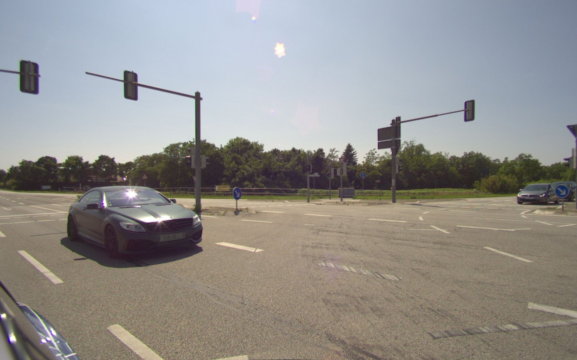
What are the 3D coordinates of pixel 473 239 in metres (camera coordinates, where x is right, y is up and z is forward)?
(4.62, -1.43, 7.31)

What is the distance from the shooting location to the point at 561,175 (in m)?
78.0

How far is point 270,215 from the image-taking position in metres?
13.1

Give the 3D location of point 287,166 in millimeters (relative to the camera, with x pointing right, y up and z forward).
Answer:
(948, 3099, 76658)

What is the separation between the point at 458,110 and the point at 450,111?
44 cm

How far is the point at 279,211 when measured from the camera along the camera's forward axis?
48.8 ft

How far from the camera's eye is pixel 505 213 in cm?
1347

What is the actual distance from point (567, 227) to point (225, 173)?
74033mm

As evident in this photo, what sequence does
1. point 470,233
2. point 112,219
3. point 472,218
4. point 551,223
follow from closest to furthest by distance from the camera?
point 112,219
point 470,233
point 551,223
point 472,218

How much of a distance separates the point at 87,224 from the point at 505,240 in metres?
9.80

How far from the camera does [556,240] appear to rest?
6.99m

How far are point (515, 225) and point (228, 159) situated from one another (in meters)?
67.3

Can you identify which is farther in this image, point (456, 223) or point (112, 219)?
point (456, 223)

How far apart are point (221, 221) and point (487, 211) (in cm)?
1264

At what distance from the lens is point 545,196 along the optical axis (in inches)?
801

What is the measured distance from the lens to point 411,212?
14313 mm

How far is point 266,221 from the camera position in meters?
11.2

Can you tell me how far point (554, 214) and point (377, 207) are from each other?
797cm

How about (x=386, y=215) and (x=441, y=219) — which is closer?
(x=441, y=219)

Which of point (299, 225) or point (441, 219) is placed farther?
point (441, 219)

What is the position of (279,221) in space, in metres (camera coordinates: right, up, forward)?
(-0.15, -1.54, 11.10)

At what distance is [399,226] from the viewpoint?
31.4 ft

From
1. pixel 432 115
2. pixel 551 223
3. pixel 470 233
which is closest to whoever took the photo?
pixel 470 233
